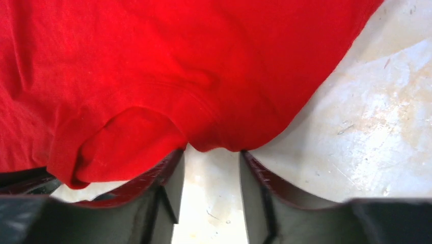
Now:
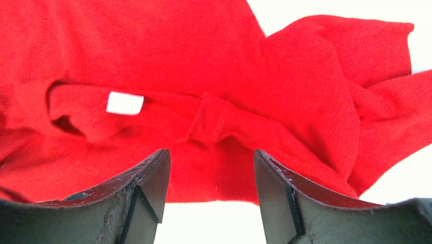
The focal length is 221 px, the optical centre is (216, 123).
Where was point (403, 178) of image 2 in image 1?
out of view
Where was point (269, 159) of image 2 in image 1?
on the gripper
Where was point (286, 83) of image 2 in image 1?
out of view
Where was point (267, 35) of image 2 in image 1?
out of view
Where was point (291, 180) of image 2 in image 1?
on the gripper
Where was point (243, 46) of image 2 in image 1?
out of view
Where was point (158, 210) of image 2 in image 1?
on the gripper
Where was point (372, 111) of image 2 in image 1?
out of view
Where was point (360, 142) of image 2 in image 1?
out of view
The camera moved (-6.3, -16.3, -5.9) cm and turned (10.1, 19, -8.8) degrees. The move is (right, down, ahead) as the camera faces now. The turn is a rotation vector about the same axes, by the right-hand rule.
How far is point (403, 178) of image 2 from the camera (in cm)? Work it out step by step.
In image 1: out of view, so can't triangulate
Depth ≈ 19.7 cm
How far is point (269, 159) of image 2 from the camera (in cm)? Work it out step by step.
In image 1: it moves with the camera, so can't triangulate
Depth ≈ 12.0 cm
